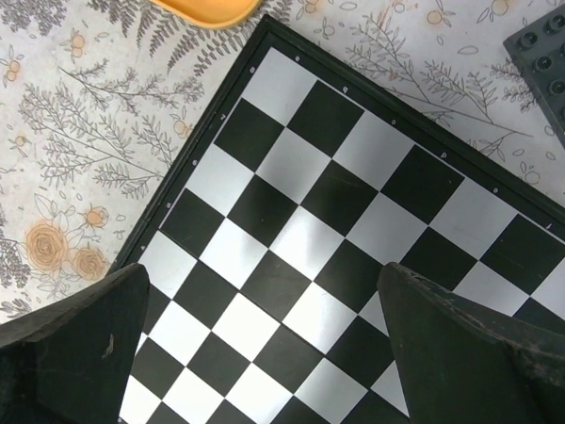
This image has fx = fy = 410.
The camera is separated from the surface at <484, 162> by 9.5 inches.
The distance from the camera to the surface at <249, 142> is 10.5 inches.
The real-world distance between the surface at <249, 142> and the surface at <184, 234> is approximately 3.0 inches.
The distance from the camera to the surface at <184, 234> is 11.0 inches.
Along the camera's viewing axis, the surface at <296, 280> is 10.5 inches out.
